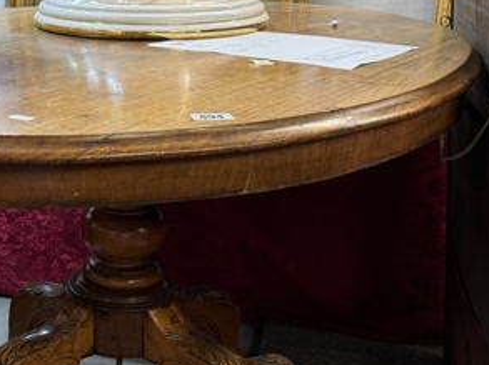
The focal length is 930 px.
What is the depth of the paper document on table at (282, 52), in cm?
123.6
